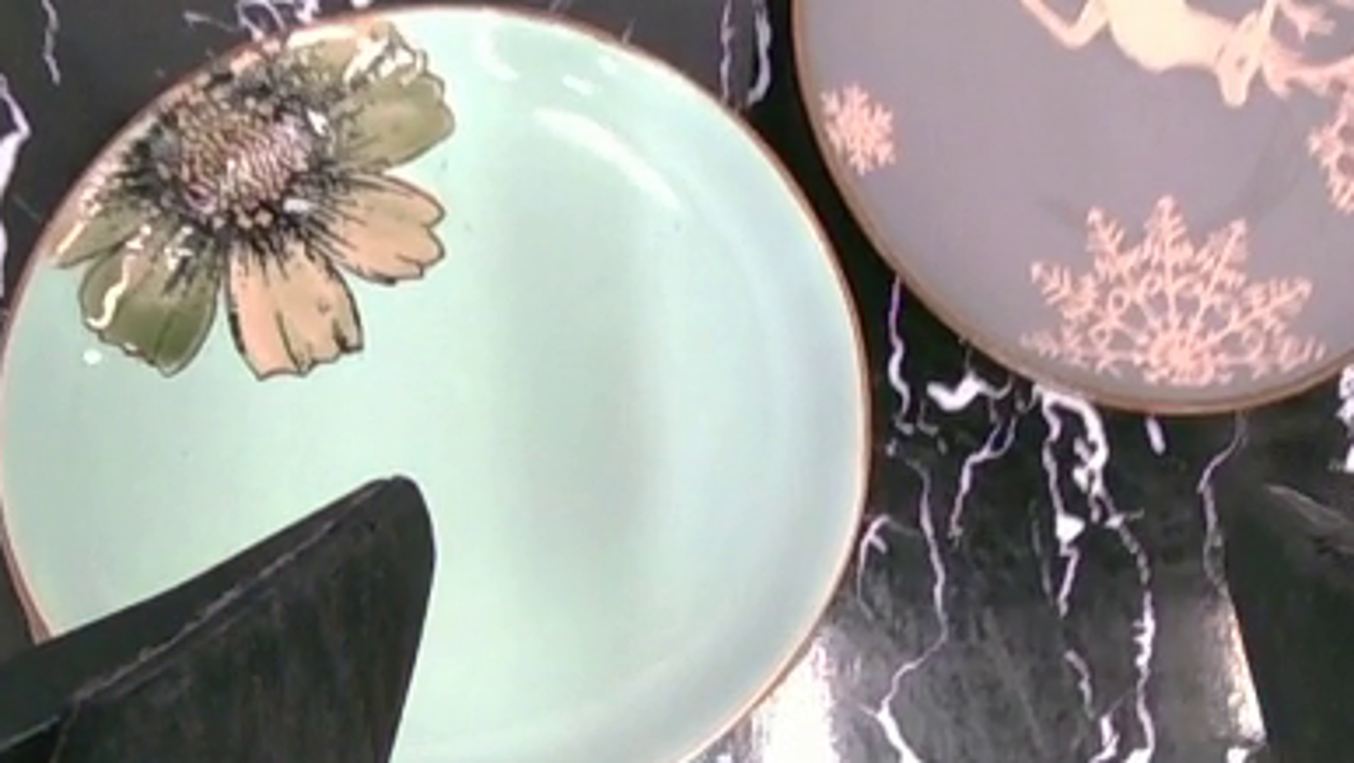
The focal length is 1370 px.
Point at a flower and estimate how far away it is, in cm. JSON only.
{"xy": [257, 194], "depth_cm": 32.7}
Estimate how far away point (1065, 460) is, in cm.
39.6
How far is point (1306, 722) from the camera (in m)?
0.125
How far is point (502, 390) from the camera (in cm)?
34.3
